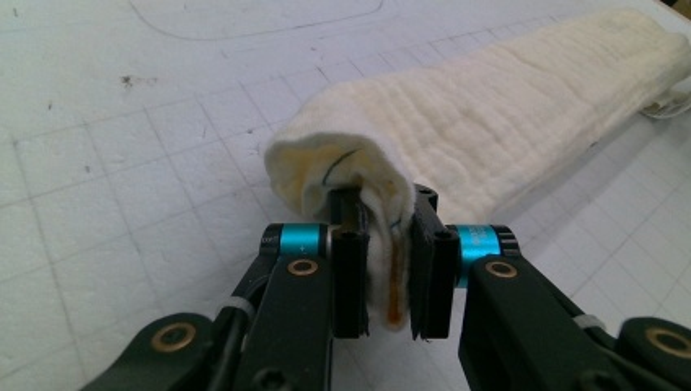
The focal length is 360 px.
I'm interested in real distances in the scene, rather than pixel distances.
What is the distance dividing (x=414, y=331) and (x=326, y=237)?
0.100 ft

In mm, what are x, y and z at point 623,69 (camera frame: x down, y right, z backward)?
(-68, 148, -187)

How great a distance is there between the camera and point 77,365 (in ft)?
0.285

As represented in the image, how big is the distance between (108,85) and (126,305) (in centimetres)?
8.9

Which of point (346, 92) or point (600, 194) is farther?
point (600, 194)

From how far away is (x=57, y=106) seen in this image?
0.126 metres

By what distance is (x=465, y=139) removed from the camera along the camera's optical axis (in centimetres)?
12.1

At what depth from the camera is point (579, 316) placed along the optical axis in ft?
0.208

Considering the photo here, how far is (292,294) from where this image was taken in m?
0.063

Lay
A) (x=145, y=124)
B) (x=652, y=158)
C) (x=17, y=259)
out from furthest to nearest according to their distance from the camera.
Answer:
1. (x=652, y=158)
2. (x=145, y=124)
3. (x=17, y=259)

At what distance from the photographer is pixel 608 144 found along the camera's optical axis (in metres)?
0.197

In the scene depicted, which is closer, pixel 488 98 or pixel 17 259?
pixel 17 259

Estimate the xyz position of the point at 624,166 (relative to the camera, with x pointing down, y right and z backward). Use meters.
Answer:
(-0.015, 0.151, -0.189)

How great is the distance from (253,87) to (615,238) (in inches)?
6.86

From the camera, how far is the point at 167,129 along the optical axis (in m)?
0.132

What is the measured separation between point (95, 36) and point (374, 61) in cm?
12.7

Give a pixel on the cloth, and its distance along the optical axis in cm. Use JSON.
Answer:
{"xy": [488, 123], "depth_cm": 13.0}

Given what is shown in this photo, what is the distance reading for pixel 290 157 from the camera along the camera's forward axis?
0.091 meters
